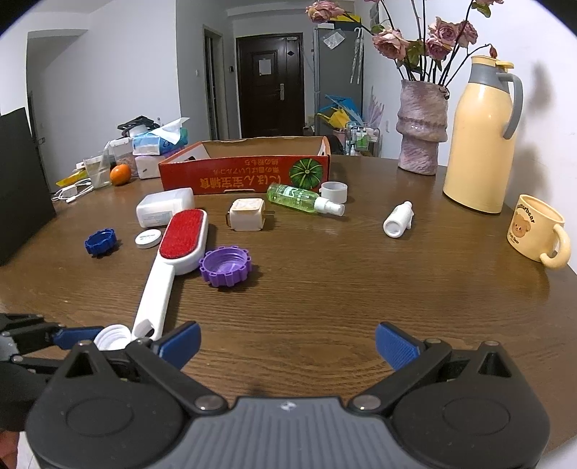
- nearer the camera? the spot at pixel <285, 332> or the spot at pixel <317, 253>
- the spot at pixel <285, 332>
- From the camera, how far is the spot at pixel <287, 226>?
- 36.6 cm
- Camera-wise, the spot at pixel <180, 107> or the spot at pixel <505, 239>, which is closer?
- the spot at pixel <505, 239>
